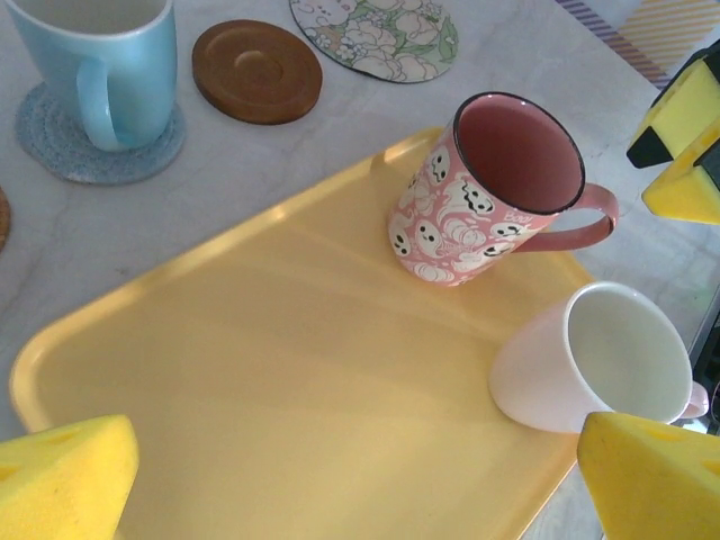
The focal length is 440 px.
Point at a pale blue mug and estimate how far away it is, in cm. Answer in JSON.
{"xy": [104, 55], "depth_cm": 22.6}
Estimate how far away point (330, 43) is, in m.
0.419
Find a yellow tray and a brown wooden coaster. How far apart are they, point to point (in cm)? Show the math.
Yellow tray: pixel (296, 381), depth ≈ 28.4 cm
Brown wooden coaster: pixel (255, 72), depth ≈ 37.2 cm
Gap in the image plane ≈ 24.4 cm
Depth gap = 37.2 - 28.4 = 8.8 cm
Distance = √(gap in the image plane² + depth gap²) = √(24.4² + 8.8²) = 25.9 cm
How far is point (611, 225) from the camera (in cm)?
27.1
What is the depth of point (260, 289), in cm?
30.1
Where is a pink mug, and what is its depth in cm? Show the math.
Pixel: (503, 171)
Edge pixels: (392, 212), (580, 156)
Size in the image = √((580 - 392)² + (212 - 156)²) = 196 px
Physical size ≈ 12.6 cm
Distance = focal length × physical size / size in the image = 440 × 12.6 / 196 = 28.3 cm
